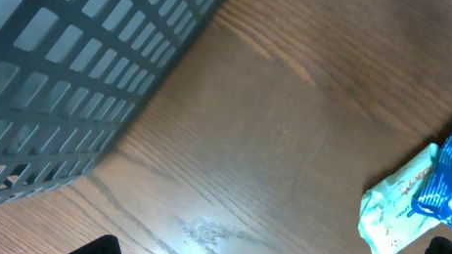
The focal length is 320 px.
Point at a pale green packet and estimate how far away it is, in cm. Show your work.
Position in the image: (390, 226)
Endpoints: (384, 179), (425, 230)
Apparent size = sqrt((425 - 384)^2 + (230 - 179)^2) = 65 px
Physical size: about 6.6 cm
Distance from the camera = focal length * physical size / apparent size = 320 * 6.6 / 65 = 32.5 cm
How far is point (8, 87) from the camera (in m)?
0.172
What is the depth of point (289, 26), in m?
0.379
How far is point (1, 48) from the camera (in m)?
0.153
